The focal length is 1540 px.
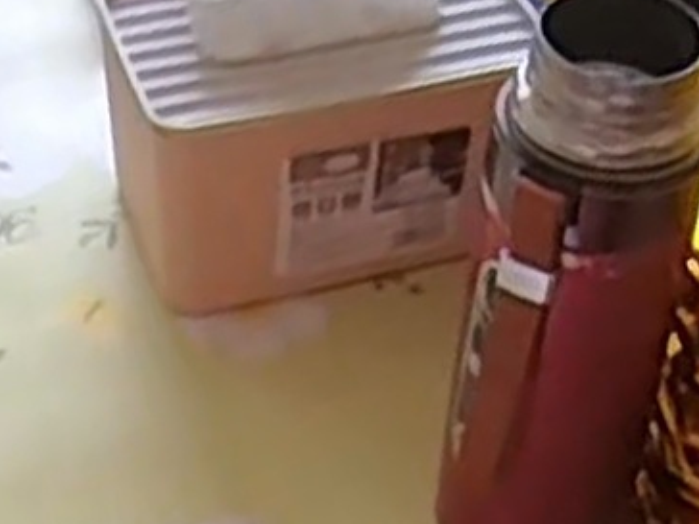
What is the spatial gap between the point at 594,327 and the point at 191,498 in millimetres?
179

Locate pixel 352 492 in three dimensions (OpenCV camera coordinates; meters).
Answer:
(0.001, 0.086, 0.573)

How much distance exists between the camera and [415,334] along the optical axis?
2.044ft

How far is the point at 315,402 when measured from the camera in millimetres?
598

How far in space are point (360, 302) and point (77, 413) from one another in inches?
5.11

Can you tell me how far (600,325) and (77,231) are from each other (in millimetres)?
279

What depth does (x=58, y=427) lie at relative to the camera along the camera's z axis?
590 mm

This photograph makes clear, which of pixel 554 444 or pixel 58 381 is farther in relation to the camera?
pixel 58 381

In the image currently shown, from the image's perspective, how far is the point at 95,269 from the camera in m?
0.65

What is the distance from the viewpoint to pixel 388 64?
61.2 cm

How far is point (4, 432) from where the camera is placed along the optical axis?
589 millimetres

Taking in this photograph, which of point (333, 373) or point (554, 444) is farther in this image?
point (333, 373)

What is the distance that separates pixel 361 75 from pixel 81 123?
170mm

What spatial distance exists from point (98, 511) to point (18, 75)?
10.36 inches

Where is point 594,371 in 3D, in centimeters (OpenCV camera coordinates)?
(7.7, 3.5, 49.2)

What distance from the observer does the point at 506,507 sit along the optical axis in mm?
522

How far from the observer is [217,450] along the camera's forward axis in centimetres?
58.3

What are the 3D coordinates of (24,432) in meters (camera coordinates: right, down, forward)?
(-0.125, 0.066, 0.588)

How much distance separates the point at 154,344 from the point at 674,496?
21.4 cm

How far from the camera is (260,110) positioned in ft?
1.91
